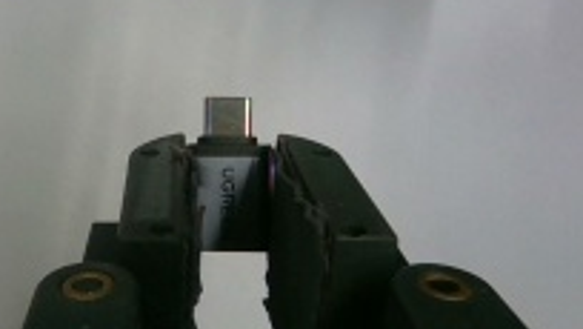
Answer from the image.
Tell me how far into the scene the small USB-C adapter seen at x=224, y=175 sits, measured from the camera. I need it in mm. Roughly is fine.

91 mm, roughly.

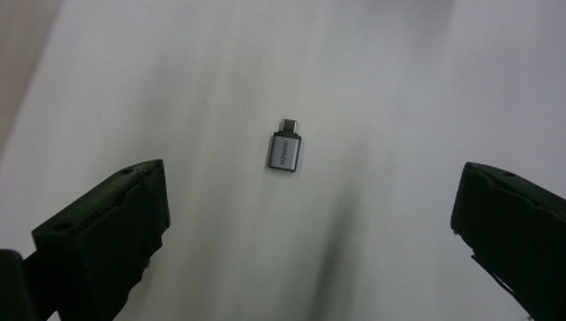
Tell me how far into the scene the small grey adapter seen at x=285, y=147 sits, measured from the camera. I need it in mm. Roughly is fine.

148 mm, roughly.

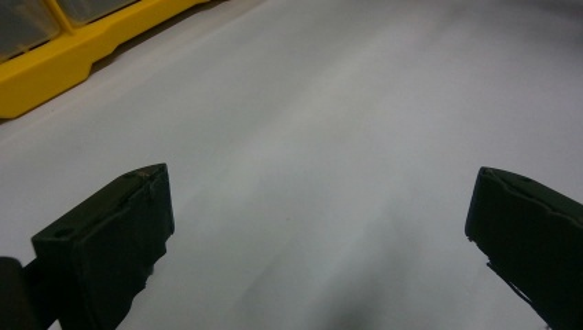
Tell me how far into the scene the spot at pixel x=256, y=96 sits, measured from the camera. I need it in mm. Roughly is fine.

199 mm, roughly.

